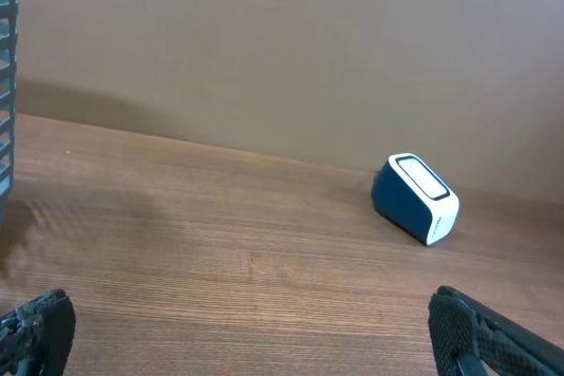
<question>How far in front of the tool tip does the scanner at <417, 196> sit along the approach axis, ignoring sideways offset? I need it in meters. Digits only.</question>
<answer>0.349</answer>
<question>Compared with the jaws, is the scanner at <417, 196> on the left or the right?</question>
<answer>right</answer>
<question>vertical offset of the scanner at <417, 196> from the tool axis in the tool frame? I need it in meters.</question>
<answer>down 0.149</answer>
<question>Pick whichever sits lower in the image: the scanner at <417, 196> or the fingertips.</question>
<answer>the fingertips</answer>
